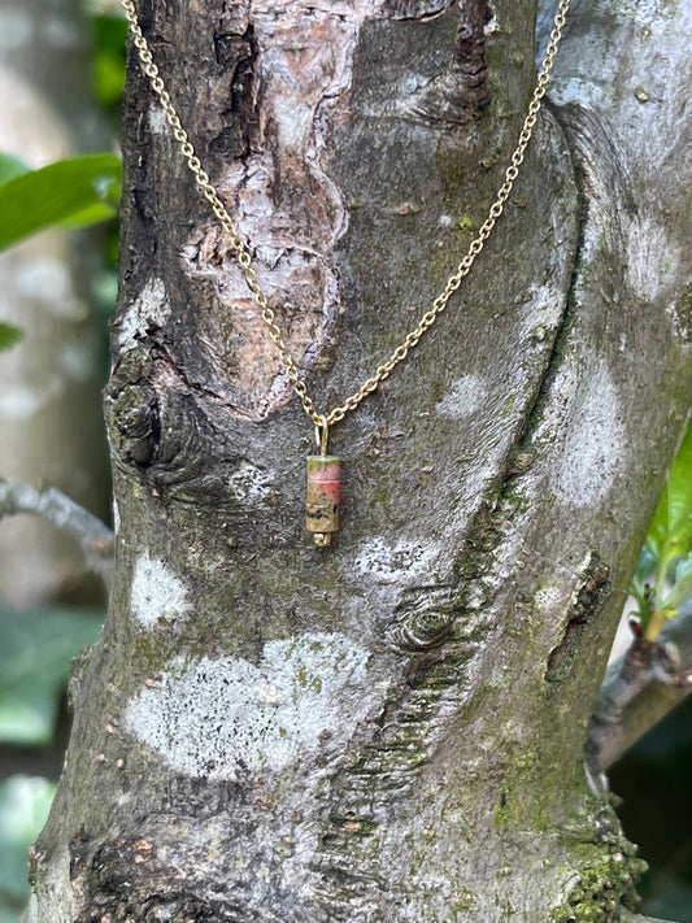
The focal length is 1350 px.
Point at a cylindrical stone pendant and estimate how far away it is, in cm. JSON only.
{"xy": [323, 496], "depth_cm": 24.3}
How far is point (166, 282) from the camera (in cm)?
24.8
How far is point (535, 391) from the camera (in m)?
0.252
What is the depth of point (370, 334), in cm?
24.6
